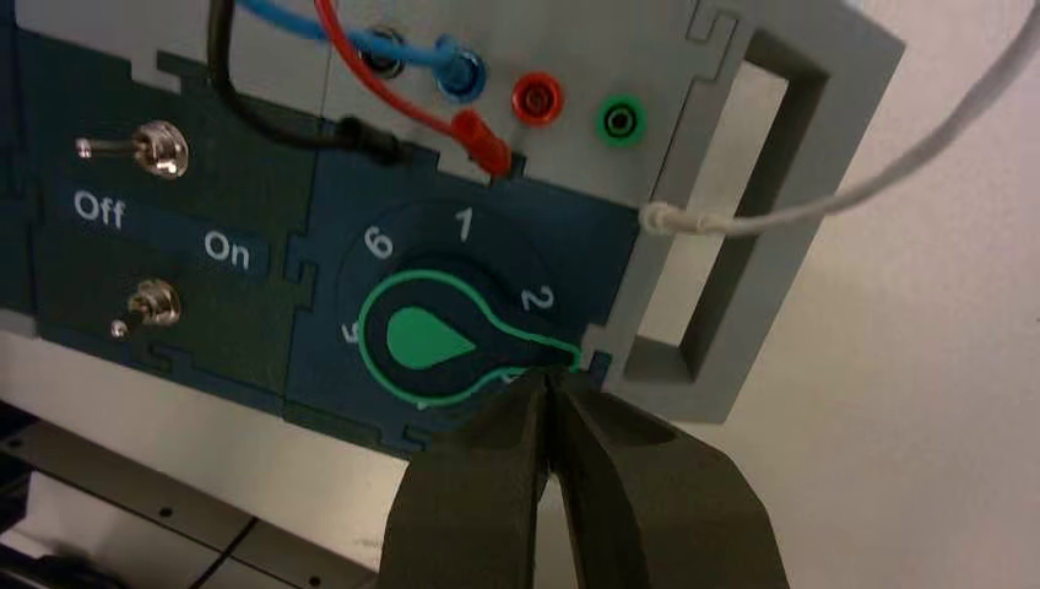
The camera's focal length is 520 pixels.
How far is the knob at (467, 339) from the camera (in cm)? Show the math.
Actual size: about 3.7 cm
Endpoints: (431, 405), (492, 297)
Size in pixels = sqrt((492 - 431)^2 + (405 - 297)^2) = 124 px
Depth = focal length * actual size / size in pixels = 520 * 3.7 / 124 = 15.5 cm
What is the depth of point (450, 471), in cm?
7.9
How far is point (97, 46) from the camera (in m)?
0.15
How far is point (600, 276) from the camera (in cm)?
15.7
